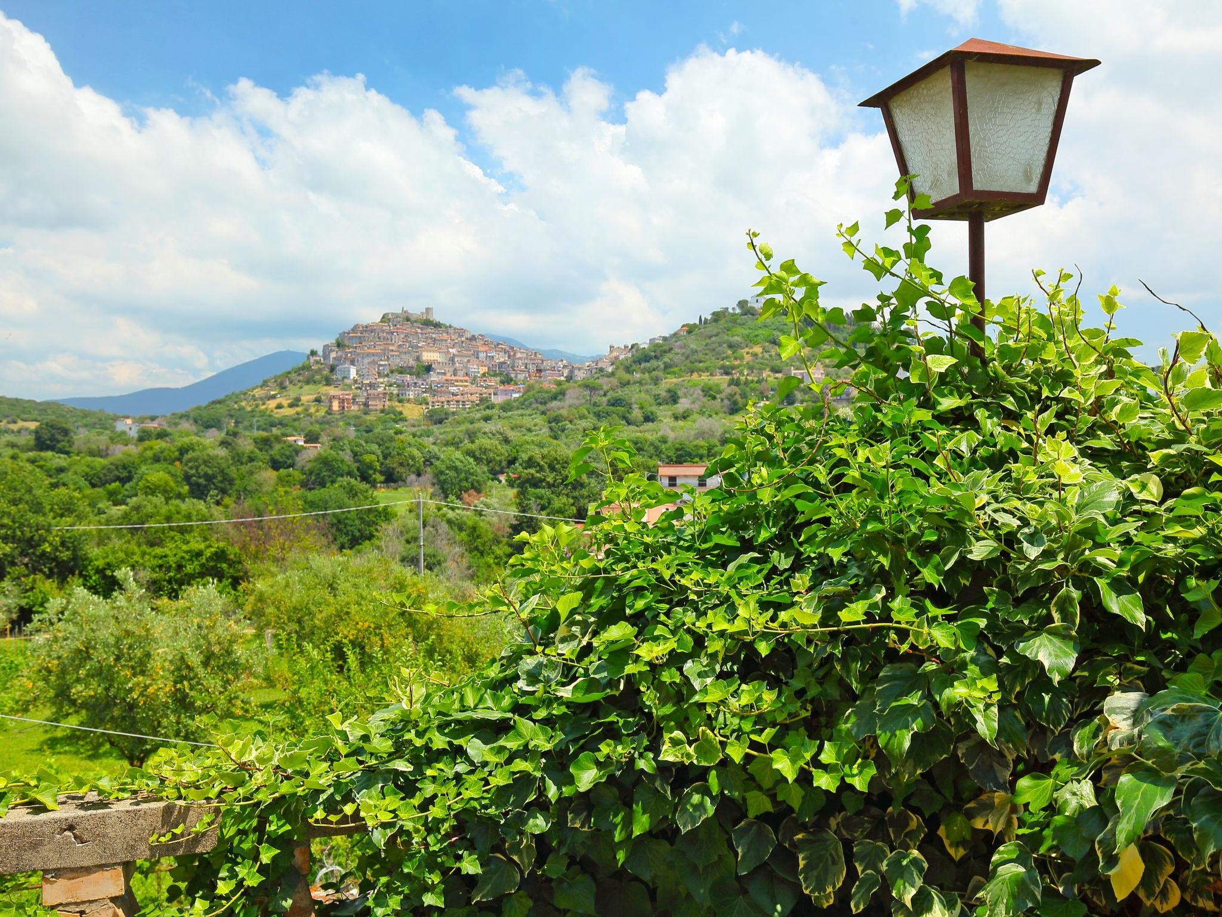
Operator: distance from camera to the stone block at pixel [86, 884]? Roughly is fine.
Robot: Roughly 2.2 m.
